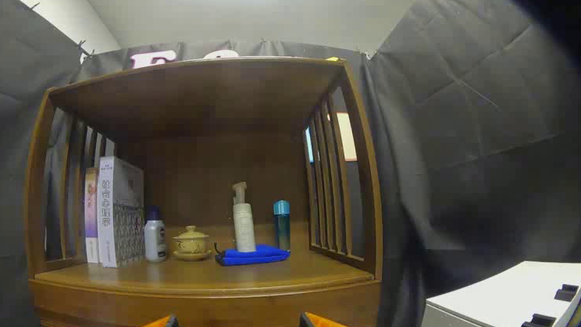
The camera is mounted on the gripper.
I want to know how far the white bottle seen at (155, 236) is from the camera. 45.8 cm
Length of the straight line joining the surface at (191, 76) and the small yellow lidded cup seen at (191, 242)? 37.9 cm
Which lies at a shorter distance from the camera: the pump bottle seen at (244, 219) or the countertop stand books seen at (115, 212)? the countertop stand books
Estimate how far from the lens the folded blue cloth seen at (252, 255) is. 45.5 cm
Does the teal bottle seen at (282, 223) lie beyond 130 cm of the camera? no
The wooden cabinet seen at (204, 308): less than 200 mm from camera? no
